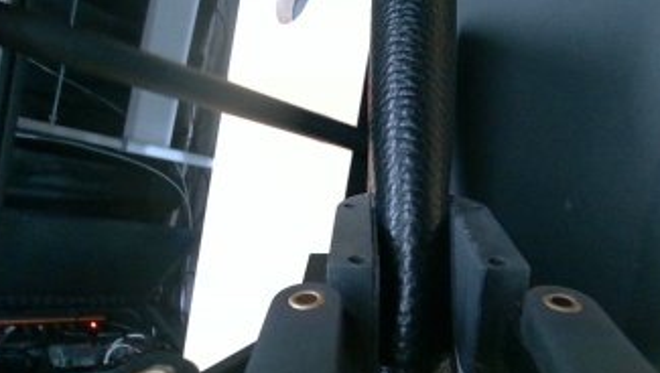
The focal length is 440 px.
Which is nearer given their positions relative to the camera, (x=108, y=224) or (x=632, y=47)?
(x=632, y=47)

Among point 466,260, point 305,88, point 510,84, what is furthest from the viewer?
point 305,88

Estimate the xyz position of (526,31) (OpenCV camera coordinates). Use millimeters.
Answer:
(87, -69, 191)

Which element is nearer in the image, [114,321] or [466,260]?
[466,260]

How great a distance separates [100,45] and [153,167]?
4.694ft

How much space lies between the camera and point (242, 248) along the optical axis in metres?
0.344

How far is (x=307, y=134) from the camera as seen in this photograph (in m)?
0.182

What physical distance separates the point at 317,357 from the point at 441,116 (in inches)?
2.71

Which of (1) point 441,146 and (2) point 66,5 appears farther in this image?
(2) point 66,5

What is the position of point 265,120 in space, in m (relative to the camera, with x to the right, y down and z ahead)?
(-0.024, -0.025, 0.170)

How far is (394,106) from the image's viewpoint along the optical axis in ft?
0.351

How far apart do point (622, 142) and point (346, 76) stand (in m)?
0.168

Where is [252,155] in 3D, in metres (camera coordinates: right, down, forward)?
(-0.059, -0.024, 0.350)

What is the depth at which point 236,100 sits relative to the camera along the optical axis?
0.533ft

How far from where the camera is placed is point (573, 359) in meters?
0.056

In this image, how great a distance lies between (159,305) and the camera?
1601 millimetres

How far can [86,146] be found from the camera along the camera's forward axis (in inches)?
51.56

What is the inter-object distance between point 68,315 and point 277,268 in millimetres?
1450

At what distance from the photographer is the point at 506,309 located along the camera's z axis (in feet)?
0.248

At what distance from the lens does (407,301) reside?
89 millimetres

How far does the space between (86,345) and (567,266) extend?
164.4cm

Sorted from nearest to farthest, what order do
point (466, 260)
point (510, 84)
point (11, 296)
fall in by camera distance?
point (466, 260) → point (510, 84) → point (11, 296)

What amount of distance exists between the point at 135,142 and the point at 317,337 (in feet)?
4.487
